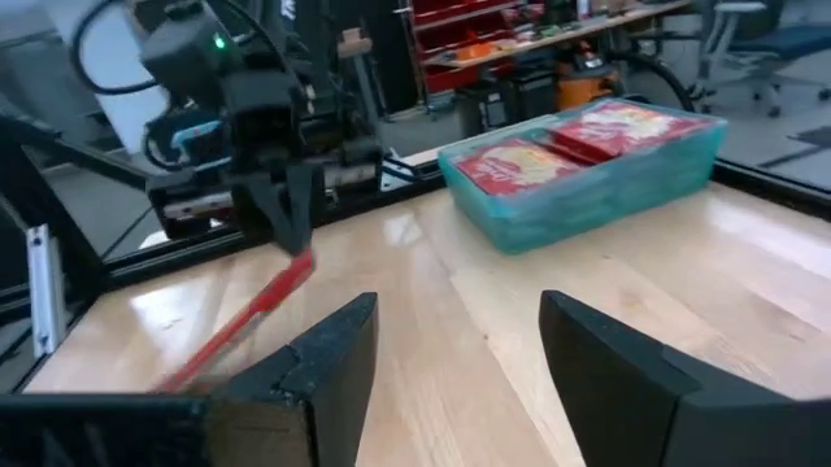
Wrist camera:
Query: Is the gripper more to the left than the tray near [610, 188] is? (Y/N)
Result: Y
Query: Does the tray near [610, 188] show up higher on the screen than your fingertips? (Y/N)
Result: Y.
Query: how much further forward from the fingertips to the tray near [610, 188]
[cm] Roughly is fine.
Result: Roughly 29 centimetres.
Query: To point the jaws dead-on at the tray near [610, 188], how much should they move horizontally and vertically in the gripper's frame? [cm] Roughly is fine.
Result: Right by 17 centimetres, down by 4 centimetres.
